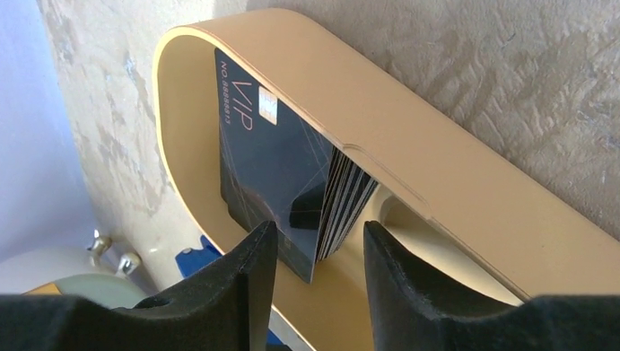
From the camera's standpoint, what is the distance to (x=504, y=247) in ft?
0.268

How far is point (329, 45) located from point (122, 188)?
36.2 cm

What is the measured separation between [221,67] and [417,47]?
6.4 centimetres

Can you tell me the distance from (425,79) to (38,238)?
69.5 cm

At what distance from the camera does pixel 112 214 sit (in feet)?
1.696

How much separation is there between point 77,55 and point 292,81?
295mm

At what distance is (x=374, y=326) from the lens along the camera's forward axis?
0.372 feet

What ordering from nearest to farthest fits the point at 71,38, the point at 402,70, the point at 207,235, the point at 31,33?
the point at 402,70 → the point at 207,235 → the point at 71,38 → the point at 31,33

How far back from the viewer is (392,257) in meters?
0.103

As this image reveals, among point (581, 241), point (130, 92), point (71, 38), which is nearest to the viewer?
point (581, 241)

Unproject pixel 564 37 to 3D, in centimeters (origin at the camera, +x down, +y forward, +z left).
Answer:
(-3.2, 8.8, -5.9)

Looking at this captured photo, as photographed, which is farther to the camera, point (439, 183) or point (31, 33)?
point (31, 33)

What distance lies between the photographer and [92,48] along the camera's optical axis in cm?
29.3

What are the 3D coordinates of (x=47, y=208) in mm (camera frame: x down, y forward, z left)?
(49, 579, 386)

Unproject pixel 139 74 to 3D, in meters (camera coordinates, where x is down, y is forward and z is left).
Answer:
(-0.064, 0.256, 0.110)

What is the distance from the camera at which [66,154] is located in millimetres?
525

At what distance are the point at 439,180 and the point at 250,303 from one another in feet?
0.174

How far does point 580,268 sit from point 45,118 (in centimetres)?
53.5

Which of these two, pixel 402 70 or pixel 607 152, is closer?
pixel 607 152

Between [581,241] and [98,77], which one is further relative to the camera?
[98,77]

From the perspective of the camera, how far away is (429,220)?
0.082 meters

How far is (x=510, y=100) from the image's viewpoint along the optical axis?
0.337 ft

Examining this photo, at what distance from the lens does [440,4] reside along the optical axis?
10.5 cm
